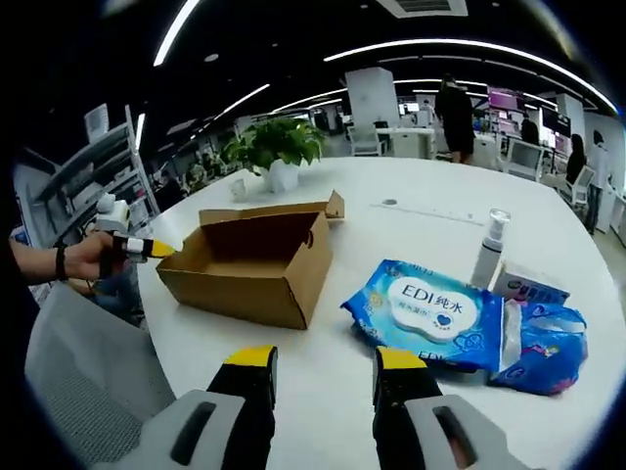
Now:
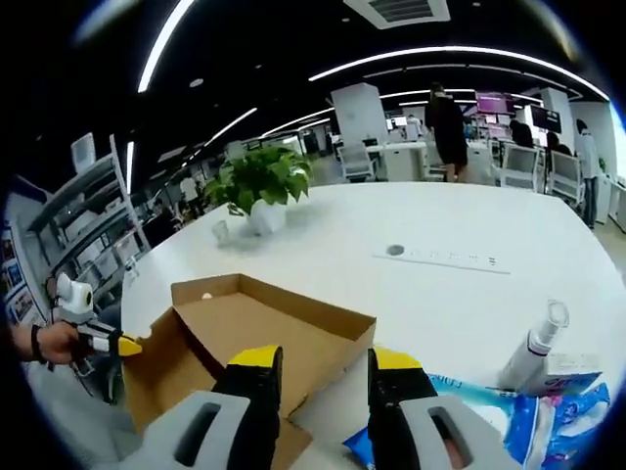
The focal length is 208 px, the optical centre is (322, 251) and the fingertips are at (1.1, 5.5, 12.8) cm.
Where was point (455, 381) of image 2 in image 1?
[427, 270]
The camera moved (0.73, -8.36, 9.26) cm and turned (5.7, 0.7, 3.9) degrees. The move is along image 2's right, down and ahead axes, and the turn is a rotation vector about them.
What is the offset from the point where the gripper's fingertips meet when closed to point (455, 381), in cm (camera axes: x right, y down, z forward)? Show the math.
Same point in image 1: (427, 270)
Lens distortion: too large to triangulate
Depth ≈ 14.0 cm
Right of the camera ≈ 12.8 cm
Down from the camera ≈ 12.5 cm
Offset = (right, down, depth) - fingertips = (12.8, 12.5, 14.0) - (1.1, 5.5, 12.8) = (11.7, 7.0, 1.2) cm
Between the fingers? no
